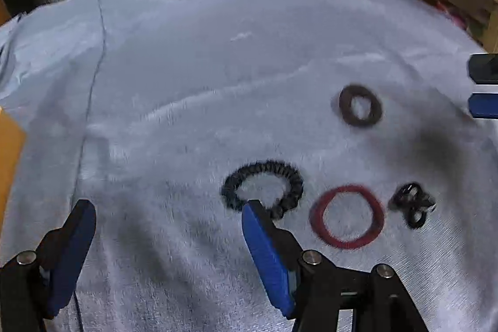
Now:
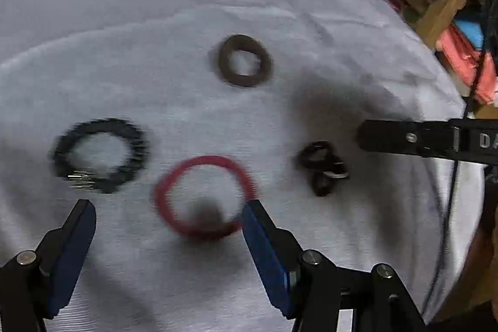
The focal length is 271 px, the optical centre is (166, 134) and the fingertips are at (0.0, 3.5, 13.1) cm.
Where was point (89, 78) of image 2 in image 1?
[238, 127]
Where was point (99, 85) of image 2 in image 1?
[249, 133]
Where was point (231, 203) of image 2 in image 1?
[368, 222]
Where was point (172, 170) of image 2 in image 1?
[322, 199]
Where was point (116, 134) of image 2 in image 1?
[274, 173]
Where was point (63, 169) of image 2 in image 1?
[236, 204]
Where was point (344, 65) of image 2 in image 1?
[435, 98]
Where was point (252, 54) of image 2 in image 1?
[364, 99]
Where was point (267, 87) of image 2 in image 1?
[381, 126]
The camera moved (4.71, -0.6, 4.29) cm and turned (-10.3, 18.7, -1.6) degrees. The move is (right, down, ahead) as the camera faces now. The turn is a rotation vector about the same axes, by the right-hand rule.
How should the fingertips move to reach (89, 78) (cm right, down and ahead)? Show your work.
Match in image 1: (238, 127)
Lens distortion: too large to triangulate
Depth ≈ 20.1 cm
Right of the camera ≈ -6.0 cm
Down from the camera ≈ -4.4 cm
From the fingertips = (right, down, depth) - fingertips = (-6.0, -4.4, 20.1) - (0.0, 3.5, 13.1) = (-6.0, -7.9, 7.0) cm
Between the fingers? no
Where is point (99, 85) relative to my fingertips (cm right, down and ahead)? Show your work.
Match in image 1: (249, 133)
Lens distortion: too large to triangulate
Depth ≈ 19.7 cm
Right of the camera ≈ -5.1 cm
Down from the camera ≈ -3.7 cm
From the fingertips = (right, down, depth) - fingertips = (-5.1, -3.7, 19.7) - (0.0, 3.5, 13.1) = (-5.1, -7.2, 6.6) cm
Between the fingers? no
